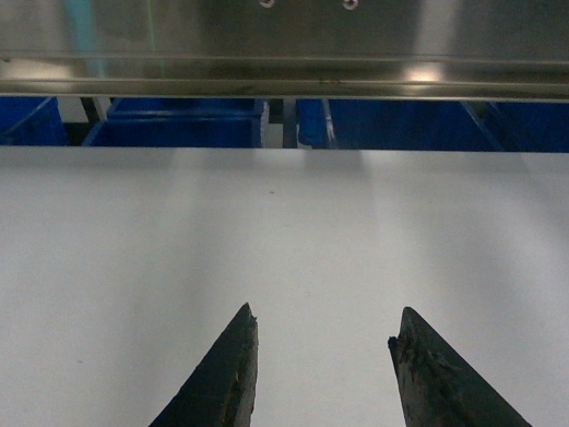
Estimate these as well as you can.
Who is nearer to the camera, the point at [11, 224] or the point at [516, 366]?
That's the point at [516, 366].
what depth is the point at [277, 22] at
About 31.3 cm from the camera.
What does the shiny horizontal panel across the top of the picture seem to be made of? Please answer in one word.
Metal
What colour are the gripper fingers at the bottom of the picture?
Black
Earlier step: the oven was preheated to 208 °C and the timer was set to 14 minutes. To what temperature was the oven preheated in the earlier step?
The oven was preheated to 208 °C.
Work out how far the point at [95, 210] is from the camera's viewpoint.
About 38.6 cm.
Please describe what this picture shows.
The picture shows two dark gripper fingers above a bare, pale surface, with a shiny horizontal panel and some blue structures beyond it.
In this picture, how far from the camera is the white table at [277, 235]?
Looks like 36.7 cm.
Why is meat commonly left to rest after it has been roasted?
Resting helps the meat retain its juices when it is carved.
